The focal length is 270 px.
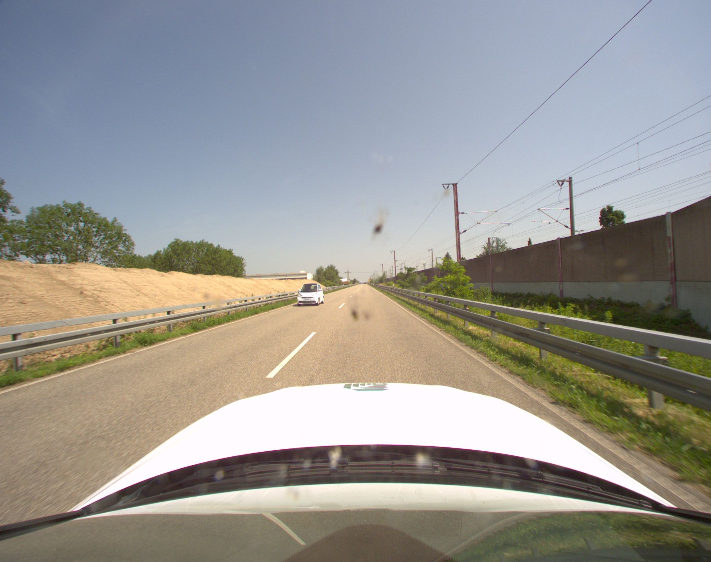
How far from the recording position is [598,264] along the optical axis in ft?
37.4

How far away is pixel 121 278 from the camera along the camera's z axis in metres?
12.9

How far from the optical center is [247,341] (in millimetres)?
7330

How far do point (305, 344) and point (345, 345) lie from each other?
1027 mm

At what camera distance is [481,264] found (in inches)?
909

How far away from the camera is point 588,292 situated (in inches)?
471

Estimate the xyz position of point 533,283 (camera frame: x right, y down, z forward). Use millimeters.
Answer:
(10696, 163, 15955)

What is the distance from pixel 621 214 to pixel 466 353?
184 ft

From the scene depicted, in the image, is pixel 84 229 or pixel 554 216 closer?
pixel 84 229

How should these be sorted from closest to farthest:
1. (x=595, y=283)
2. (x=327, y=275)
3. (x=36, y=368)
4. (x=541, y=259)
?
(x=36, y=368) < (x=595, y=283) < (x=541, y=259) < (x=327, y=275)

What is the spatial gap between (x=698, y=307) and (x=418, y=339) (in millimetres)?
8121

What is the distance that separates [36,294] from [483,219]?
31571 mm

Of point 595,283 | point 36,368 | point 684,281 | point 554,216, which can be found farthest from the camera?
point 554,216

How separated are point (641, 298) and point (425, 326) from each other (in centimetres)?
821

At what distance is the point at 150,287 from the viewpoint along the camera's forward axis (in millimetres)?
13837

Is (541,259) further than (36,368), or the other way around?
(541,259)

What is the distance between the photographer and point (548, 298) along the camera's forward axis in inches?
522

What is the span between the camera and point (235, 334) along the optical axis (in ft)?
28.2

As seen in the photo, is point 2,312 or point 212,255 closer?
point 2,312

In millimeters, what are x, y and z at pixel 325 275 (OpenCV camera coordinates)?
(-8583, -1577, 76928)

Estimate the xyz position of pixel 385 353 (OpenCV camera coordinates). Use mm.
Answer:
(648, 1539, 5828)

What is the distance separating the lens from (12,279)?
8787mm

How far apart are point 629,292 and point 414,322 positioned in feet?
27.6
